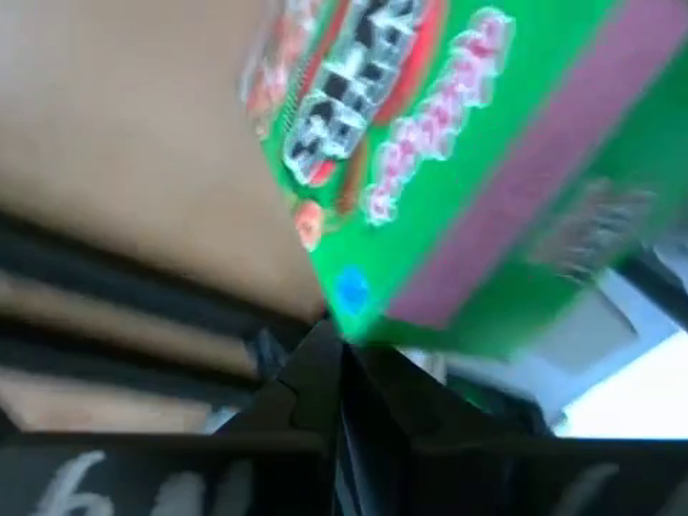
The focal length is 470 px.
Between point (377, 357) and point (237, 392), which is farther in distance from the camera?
point (237, 392)

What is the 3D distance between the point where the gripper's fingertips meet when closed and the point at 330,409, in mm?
45

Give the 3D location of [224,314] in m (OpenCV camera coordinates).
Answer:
(-0.061, 0.029, 0.230)

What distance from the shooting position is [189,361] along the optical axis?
25.3 cm

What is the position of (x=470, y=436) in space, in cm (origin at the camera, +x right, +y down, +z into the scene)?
(1.6, 2.3, 6.0)

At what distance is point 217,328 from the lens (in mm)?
235

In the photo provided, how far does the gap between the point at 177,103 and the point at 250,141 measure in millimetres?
32

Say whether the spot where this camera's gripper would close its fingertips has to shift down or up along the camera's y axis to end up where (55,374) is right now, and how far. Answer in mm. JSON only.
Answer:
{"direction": "down", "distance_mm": 36}

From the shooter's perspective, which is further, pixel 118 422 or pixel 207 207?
pixel 118 422

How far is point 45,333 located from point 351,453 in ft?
0.58

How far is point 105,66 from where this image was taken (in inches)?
5.86

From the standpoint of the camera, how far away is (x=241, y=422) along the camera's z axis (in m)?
0.06

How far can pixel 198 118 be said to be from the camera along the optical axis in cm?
17.3

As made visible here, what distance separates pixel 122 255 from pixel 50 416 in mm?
112

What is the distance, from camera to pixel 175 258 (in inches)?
8.38

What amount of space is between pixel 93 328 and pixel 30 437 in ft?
0.68

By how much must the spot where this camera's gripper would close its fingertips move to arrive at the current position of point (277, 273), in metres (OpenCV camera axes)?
(-0.035, -0.012, 0.133)

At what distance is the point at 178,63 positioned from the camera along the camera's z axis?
0.16m

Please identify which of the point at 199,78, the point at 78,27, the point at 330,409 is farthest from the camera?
the point at 199,78

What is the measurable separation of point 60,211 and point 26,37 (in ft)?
0.22

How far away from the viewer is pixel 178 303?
212mm

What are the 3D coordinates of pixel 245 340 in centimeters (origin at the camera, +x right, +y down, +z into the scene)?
(-5.4, 4.5, 24.7)

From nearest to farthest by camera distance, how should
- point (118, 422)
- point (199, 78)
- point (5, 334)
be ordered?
point (199, 78)
point (5, 334)
point (118, 422)

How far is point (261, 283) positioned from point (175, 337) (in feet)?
0.18

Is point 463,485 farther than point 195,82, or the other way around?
point 195,82

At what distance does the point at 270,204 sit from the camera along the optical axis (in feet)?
0.69

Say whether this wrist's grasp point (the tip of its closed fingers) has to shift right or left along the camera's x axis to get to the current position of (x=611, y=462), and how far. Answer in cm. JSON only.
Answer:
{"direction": "right", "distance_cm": 2.1}
